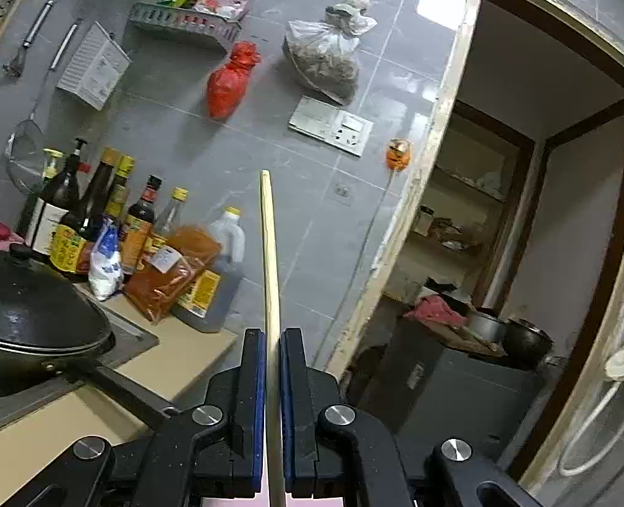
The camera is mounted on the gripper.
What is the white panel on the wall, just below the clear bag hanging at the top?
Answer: An electrical socket panel
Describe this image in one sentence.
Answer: A two-fingered black gripper holds a thin wooden stick upright in a kitchen, with sauce bottles and a lidded pan on a counter to the left and an open doorway to another room on the right.
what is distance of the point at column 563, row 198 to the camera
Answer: The point at column 563, row 198 sits about 157.6 cm away.
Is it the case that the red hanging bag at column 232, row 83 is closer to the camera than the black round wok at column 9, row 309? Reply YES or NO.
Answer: NO
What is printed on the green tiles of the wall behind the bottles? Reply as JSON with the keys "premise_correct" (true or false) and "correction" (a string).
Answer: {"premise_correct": false, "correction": "The wall tiles behind the bottles are grey, not green."}
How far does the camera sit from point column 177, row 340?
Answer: Its depth is about 63.5 cm.
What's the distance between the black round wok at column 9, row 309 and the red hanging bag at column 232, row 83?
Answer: It's about 62.4 cm.
